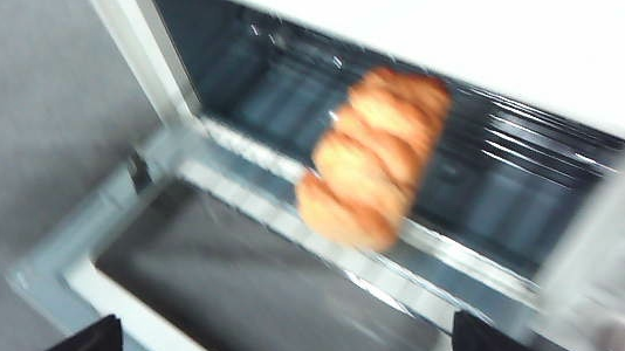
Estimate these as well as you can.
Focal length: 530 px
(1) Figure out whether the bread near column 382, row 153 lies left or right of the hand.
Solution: right
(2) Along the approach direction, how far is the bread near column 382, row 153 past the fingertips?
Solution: 15.9 cm
